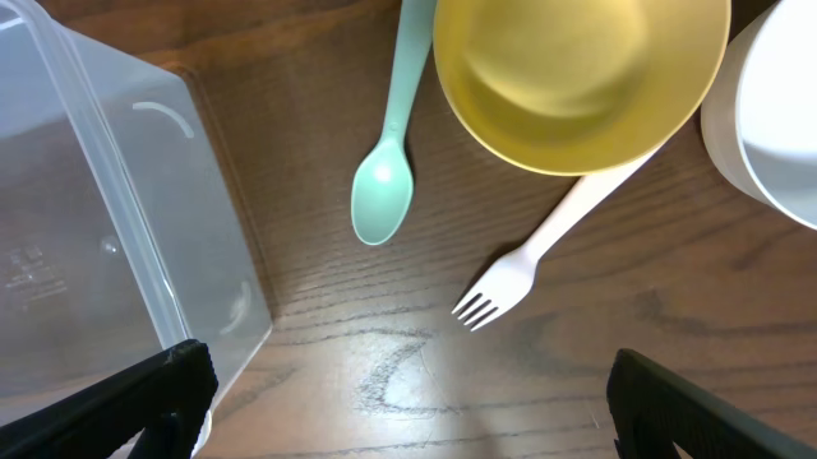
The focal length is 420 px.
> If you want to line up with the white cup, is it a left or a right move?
Right.
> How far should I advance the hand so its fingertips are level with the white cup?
Around 14.5 centimetres.
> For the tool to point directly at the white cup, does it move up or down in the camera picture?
Up.
